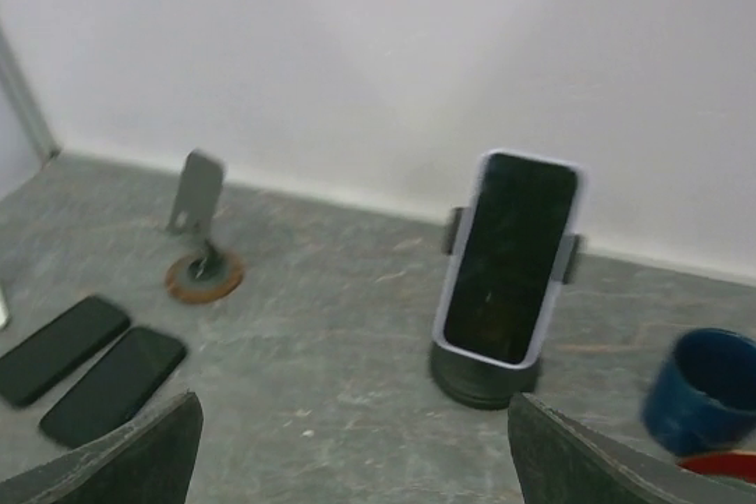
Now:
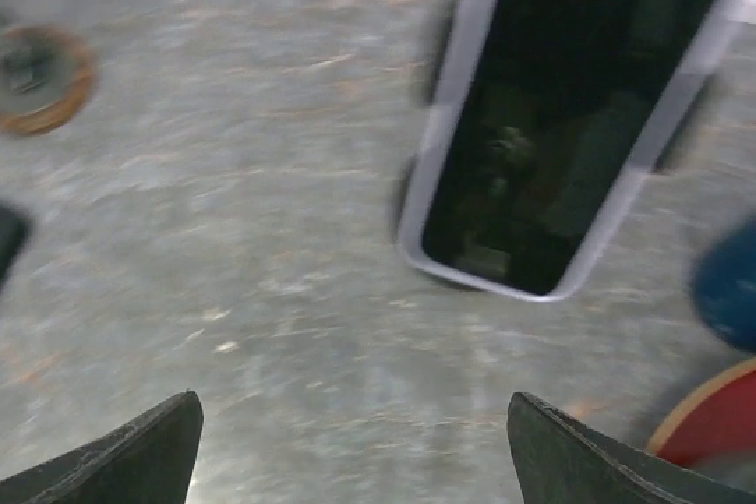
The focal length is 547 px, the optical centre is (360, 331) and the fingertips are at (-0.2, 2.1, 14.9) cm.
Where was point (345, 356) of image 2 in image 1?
[391, 445]
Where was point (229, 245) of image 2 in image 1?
[317, 372]
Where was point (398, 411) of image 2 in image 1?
[428, 483]
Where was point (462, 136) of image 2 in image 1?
[465, 271]
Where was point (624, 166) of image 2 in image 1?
[548, 282]
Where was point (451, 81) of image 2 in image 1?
[459, 243]
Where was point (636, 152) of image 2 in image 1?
[553, 274]
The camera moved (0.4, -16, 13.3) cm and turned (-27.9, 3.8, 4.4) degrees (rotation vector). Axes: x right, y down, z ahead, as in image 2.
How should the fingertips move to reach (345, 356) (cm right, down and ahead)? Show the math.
Match in image 1: (391, 445)
Lens distortion: small
Without the rotation = (391, 445) rotated by (27.9, -3.8, -4.4) degrees = (352, 172)
Parallax in y = 172 − 356 = -184 px
Pixels from centre = 172 − 331 = -159 px
Depth = (focal length × move down − pixels from centre × move ahead) ÷ parallax = (547 × (-16) − (-159) × 13.3) ÷ (-184) = (-8752 − (-2114.7)) ÷ (-184) = -6637.3 ÷ (-184) = 36.1 cm
Right of the camera = (x − centre x) × depth ÷ focal length = (345 − 360) × 36.1 ÷ 547 = -1.0 cm
Down from the camera = (y − centre y) × depth ÷ focal length = (356 − 331) × 36.1 ÷ 547 = 1.6 cm
Offset = (right, down, depth) − fingertips = (-1.0, 1.6, 36.1) − (-0.2, 2.1, 14.9) = (-0.8, -0.5, 21.2) cm
Between the fingers? no
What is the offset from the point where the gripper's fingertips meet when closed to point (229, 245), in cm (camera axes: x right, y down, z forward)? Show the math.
Match in image 1: (317, 372)
Lens distortion: small
Without the rotation = (317, 372) rotated by (27.9, -3.8, -4.4) degrees = (267, 97)
Parallax in y = 97 − 245 = -148 px
Pixels from centre = 97 − 331 = -234 px
Depth = (focal length × move down − pixels from centre × move ahead) ÷ parallax = (547 × (-16) − (-234) × 13.3) ÷ (-148) = (-8752 − (-3112.2)) ÷ (-148) = -5639.8 ÷ (-148) = 38.1 cm
Right of the camera = (x − centre x) × depth ÷ focal length = (229 − 360) × 38.1 ÷ 547 = -9.1 cm
Down from the camera = (y − centre y) × depth ÷ focal length = (245 − 331) × 38.1 ÷ 547 = -6.0 cm
Offset = (right, down, depth) − fingertips = (-9.1, -6.0, 38.1) − (-0.2, 2.1, 14.9) = (-8.9, -8.1, 23.2) cm
Between the fingers? no
